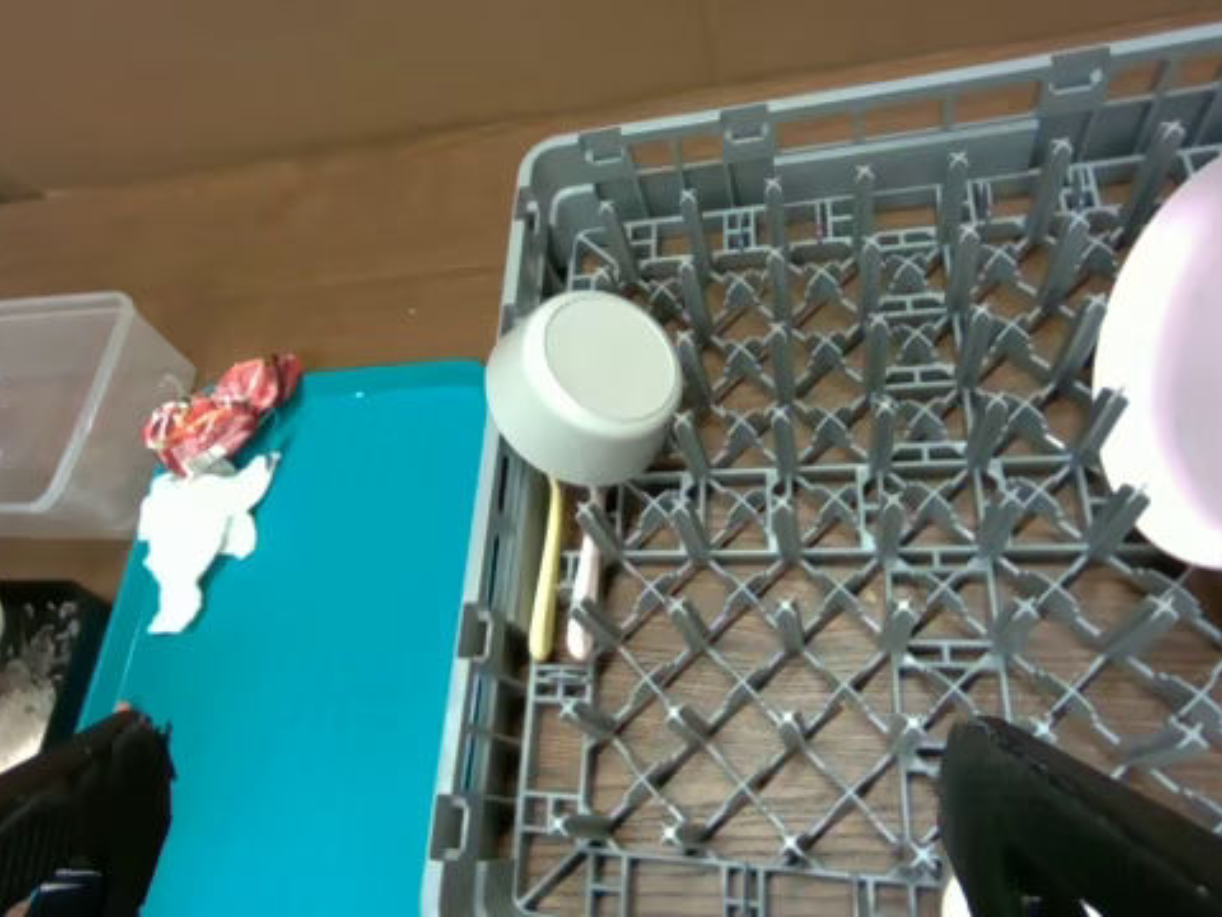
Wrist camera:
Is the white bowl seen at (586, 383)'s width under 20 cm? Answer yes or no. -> Yes
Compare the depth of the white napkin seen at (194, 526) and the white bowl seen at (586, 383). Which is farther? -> The white napkin
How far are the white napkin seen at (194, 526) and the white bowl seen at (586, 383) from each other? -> 348 mm
